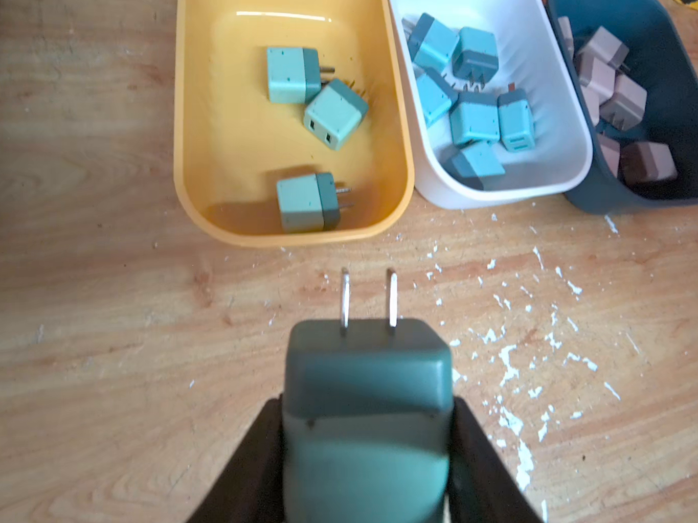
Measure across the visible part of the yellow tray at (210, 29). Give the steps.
Physical size ≈ 16.4 cm
Opposite edges: (175, 91), (401, 94)
Apparent size = √((401 − 175)² + (94 − 91)²) = 226 px
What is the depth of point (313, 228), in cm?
27.0
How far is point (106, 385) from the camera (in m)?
0.233
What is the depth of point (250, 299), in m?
0.268
